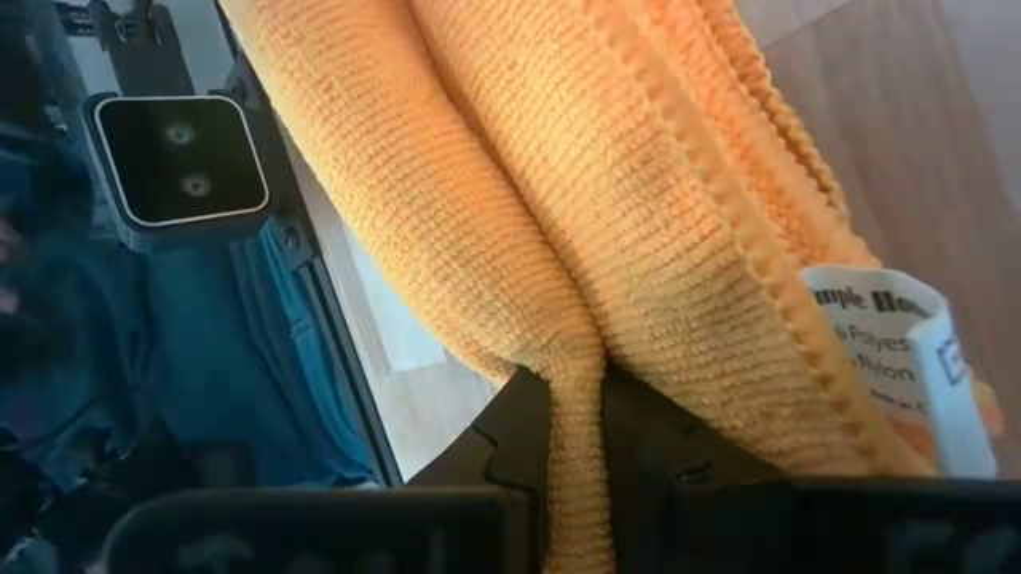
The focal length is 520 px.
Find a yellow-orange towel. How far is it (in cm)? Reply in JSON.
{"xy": [575, 401], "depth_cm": 8.7}
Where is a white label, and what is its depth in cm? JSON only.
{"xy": [894, 351], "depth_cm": 6.2}
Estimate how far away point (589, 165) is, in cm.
8.0
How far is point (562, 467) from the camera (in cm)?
8.4
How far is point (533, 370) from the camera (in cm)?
9.2
